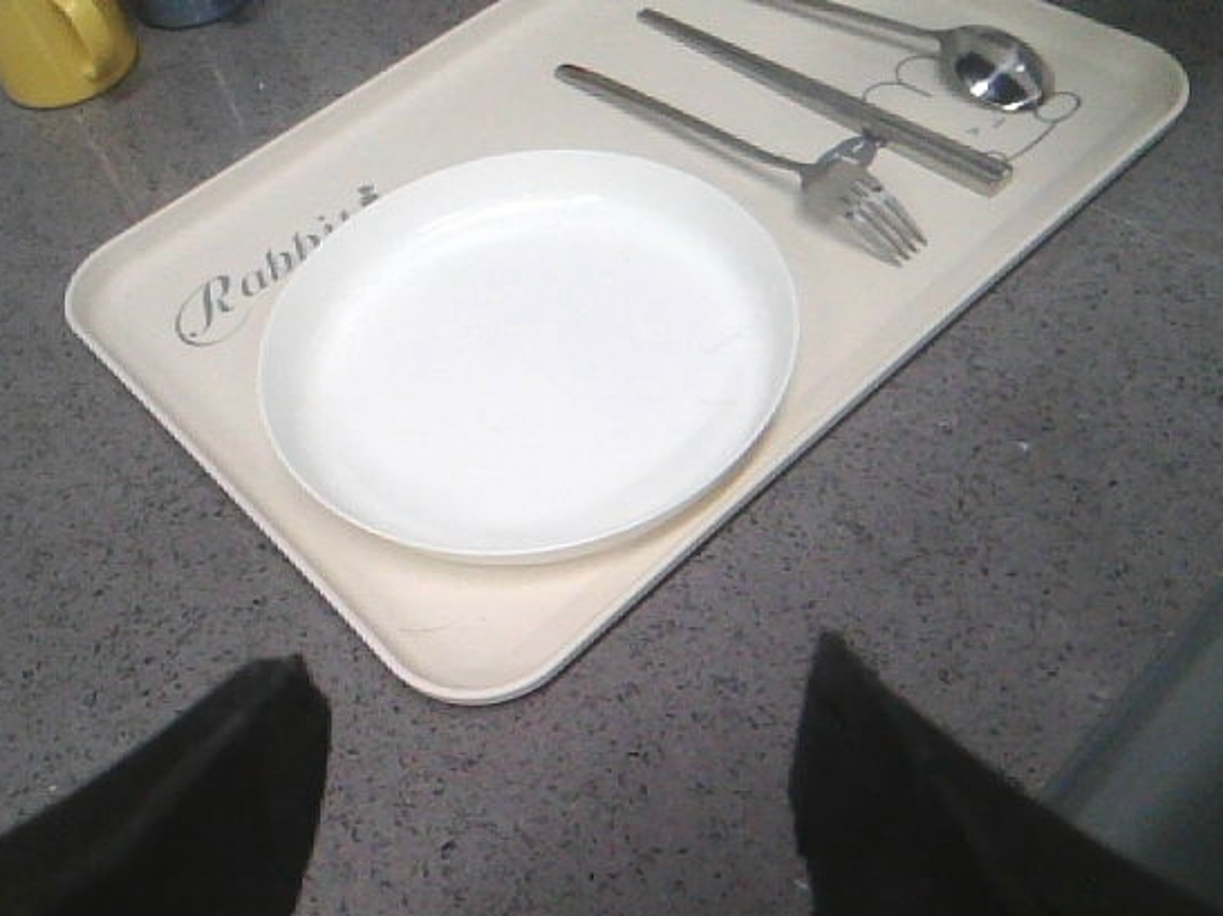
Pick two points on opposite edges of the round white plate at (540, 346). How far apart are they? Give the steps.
Physical size: about 18.0 cm
Edges: (263, 356), (794, 356)
Apparent size = 794 - 263 = 531 px
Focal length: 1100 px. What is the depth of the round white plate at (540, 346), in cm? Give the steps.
Depth = focal length * physical size / apparent size = 1100 * 18.0 / 531 = 37.3 cm
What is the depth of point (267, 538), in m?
0.361
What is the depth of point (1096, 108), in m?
0.428
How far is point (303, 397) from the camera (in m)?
0.379
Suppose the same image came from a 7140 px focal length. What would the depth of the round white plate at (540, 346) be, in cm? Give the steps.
Depth = focal length * physical size / apparent size = 7140 * 18.0 / 531 = 242.0 cm
